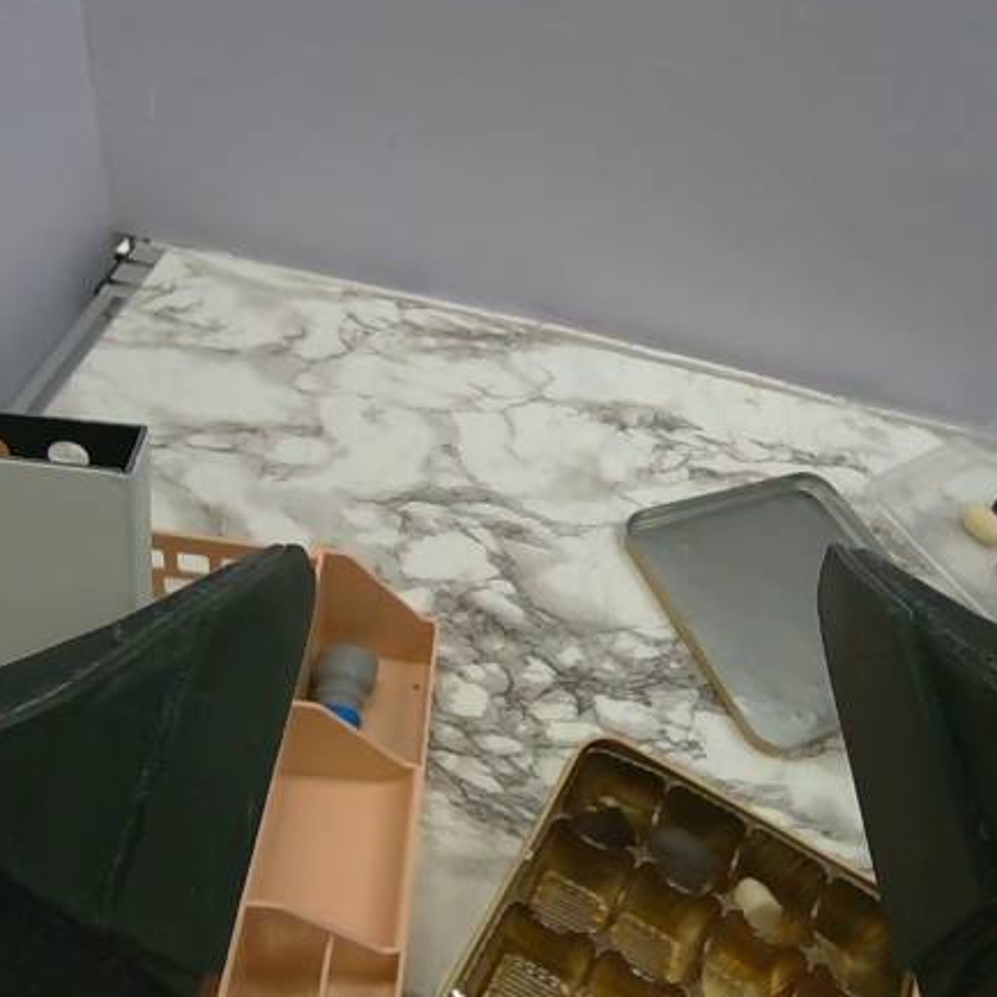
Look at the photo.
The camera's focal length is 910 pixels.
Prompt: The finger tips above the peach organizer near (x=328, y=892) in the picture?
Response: yes

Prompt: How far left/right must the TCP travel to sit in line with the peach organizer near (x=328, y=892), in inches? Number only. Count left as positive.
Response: +4.4

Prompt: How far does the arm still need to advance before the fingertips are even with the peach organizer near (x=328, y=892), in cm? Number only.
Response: 2.3

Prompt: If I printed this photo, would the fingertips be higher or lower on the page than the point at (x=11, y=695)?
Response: higher

